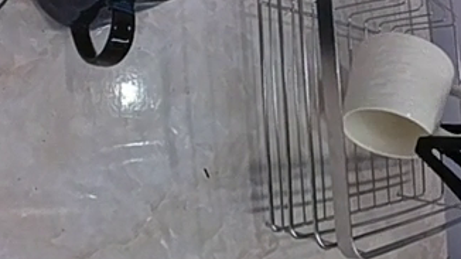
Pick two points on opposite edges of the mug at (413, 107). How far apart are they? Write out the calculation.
Actual span ≈ 11.0 cm
Edge pixels: (404, 157), (427, 42)
Apparent span = √((427 - 404)² + (157 - 42)²) = 117 px
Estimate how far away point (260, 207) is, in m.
0.438
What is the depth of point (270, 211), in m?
0.446
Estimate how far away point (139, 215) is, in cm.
34.7
